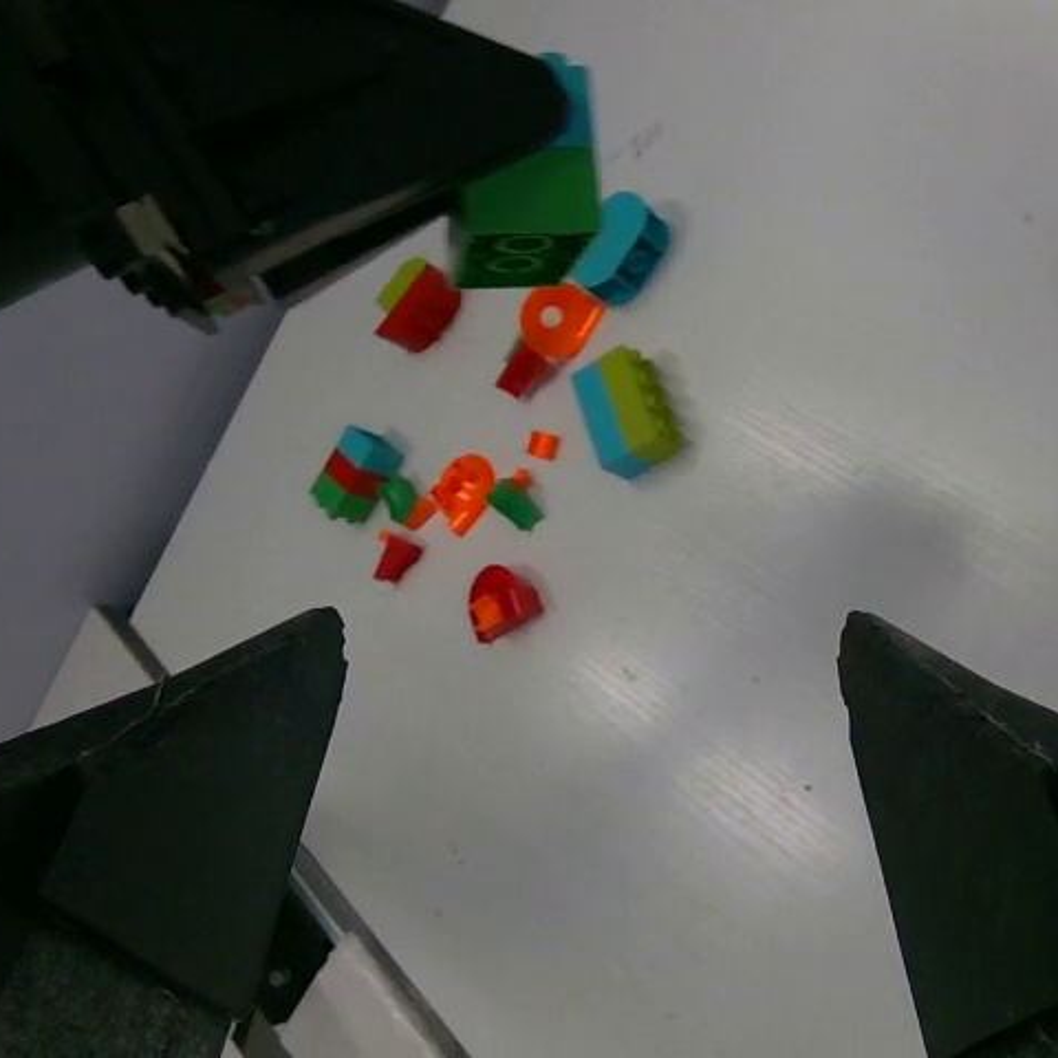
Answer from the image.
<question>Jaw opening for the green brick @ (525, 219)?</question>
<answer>around 3.3 cm</answer>
